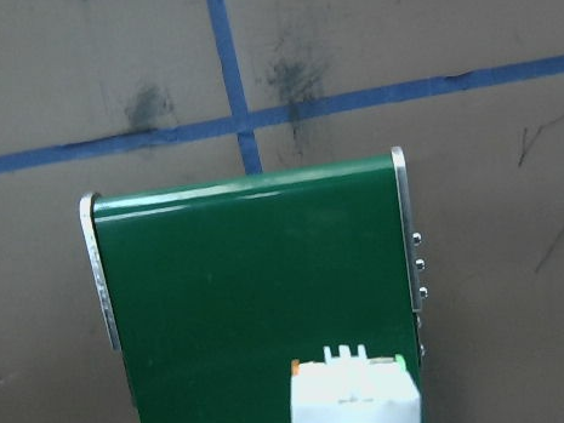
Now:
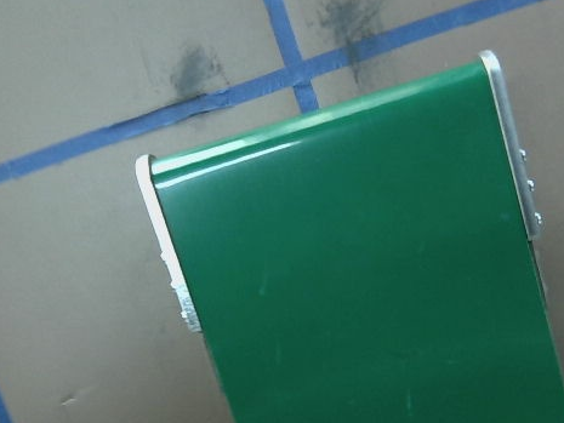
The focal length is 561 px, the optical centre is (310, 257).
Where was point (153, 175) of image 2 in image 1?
[93, 211]
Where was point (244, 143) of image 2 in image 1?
[176, 197]
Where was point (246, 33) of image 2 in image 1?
[199, 79]
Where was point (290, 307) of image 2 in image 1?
[203, 341]
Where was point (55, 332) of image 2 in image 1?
out of view
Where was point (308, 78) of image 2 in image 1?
[251, 128]
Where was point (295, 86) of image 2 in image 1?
[239, 134]
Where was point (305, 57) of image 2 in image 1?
[250, 109]
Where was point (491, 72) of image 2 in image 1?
[398, 168]
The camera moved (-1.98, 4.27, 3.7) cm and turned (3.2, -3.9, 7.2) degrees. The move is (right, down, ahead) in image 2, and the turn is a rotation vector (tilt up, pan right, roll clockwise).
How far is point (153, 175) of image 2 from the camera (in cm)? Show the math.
Match in image 1: (93, 211)
Lens distortion: small
Without the rotation = (93, 211) rotated by (-3.2, 3.9, -7.2) degrees = (134, 268)
Disparity in y = 268 - 175 = 93 px
Pixels from centre = 268 - 257 = 11 px
Depth = (focal length * move down - pixels from centre * move ahead) / disparity = (561 * 4.27 - 11 * 3.7) / 93 = (2395.47 - 40.7) / 93 = 2354.77 / 93 = 25.3 cm
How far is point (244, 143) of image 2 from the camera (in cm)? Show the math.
Match in image 1: (176, 197)
Lens distortion: small
Without the rotation = (176, 197) rotated by (-3.2, 3.9, -7.2) degrees = (212, 244)
Disparity in y = 244 - 143 = 101 px
Pixels from centre = 244 - 257 = -13 px
Depth = (focal length * move down - pixels from centre * move ahead) / disparity = (561 * 4.27 - (-13) * 3.7) / 101 = (2395.47 - (-48.1)) / 101 = 2443.57 / 101 = 24.2 cm
